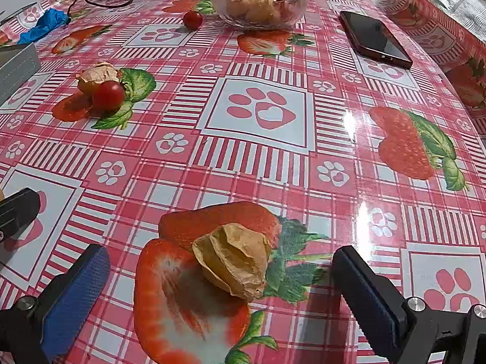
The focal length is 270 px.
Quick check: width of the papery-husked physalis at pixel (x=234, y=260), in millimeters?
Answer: 29 millimeters.
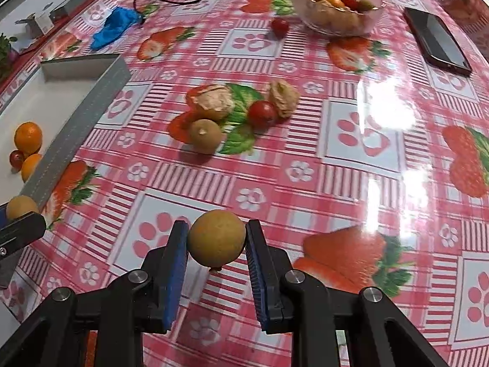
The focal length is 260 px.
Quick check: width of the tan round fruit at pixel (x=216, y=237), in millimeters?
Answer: 25 millimeters.
